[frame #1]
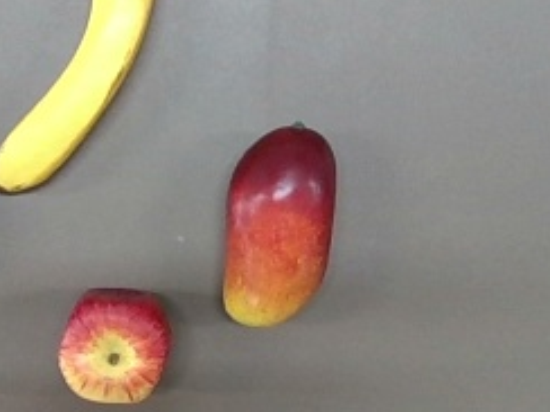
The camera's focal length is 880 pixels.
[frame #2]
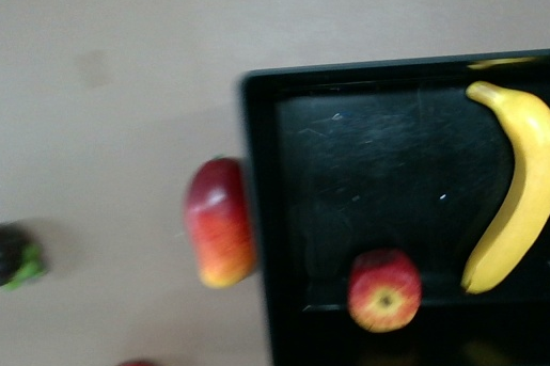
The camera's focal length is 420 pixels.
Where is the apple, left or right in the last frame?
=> right
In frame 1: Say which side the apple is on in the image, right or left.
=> left
